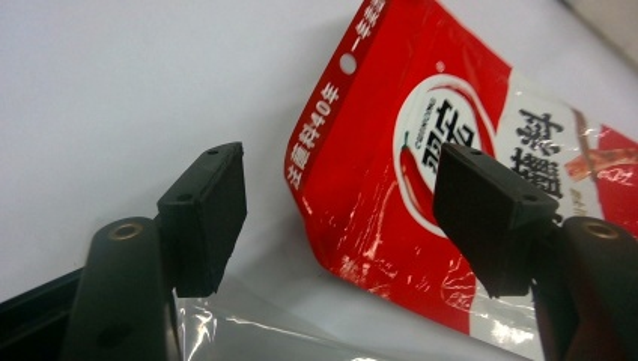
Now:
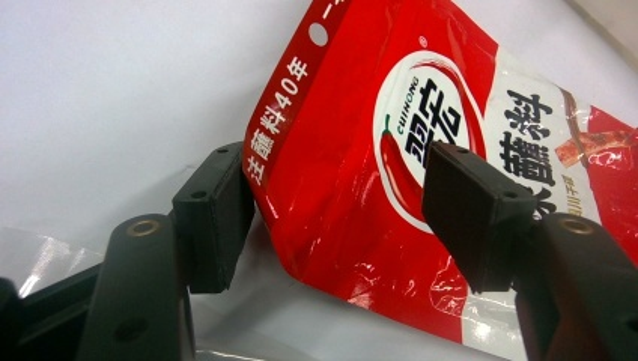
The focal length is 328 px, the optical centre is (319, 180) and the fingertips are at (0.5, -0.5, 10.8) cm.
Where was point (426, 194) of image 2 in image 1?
[438, 197]
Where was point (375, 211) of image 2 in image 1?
[393, 215]
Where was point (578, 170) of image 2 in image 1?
[586, 185]
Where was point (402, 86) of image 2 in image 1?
[420, 106]
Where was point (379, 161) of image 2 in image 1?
[398, 172]
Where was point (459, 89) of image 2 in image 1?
[473, 109]
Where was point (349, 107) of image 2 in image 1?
[373, 125]
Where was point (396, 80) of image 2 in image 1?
[415, 101]
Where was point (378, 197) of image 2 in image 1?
[396, 203]
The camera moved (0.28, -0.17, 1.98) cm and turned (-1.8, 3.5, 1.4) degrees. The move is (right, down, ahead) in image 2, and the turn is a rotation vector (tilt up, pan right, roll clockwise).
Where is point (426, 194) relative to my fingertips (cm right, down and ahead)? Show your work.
Same point in image 1: (438, 197)
Lens distortion: small
Without the rotation = (438, 197) rotated by (1.8, -3.5, -1.4) degrees = (416, 184)
Disparity in x = 416 − 426 = -10 px
Pixels from centre = 416 − 319 = 97 px
Depth = (focal length × move right − pixels from centre × move ahead) ÷ disparity = (328 × 0.28 − 97 × 1.98) ÷ (-10) = (91.84 − 192.06) ÷ (-10) = -100.22 ÷ (-10) = 10.0 cm
Right of the camera = (x − centre x) × depth ÷ focal length = (426 − 319) × 10.0 ÷ 328 = 3.3 cm
Down from the camera = (y − centre y) × depth ÷ focal length = (194 − 180) × 10.0 ÷ 328 = 0.4 cm
Offset = (right, down, depth) − fingertips = (3.3, 0.4, 10.0) − (0.5, -0.5, 10.8) = (2.8, 0.9, -0.8) cm
Between the fingers? maybe
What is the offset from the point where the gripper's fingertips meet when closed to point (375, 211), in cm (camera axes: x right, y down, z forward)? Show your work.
Same point in image 1: (393, 215)
Lens distortion: small
Without the rotation = (393, 215) rotated by (1.8, -3.5, -1.4) degrees = (373, 203)
Disparity in y = 203 − 211 = -8 px, too small to triangulate
Depth by eye ≈ 11.7 cm
Right of the camera = (x − centre x) × depth ÷ focal length = (375 − 319) × 11.7 ÷ 328 = 2.0 cm
Down from the camera = (y − centre y) × depth ÷ focal length = (211 − 180) × 11.7 ÷ 328 = 1.1 cm
Offset = (right, down, depth) − fingertips = (2.0, 1.1, 11.7) − (0.5, -0.5, 10.8) = (1.5, 1.6, 0.9) cm
Between the fingers? maybe
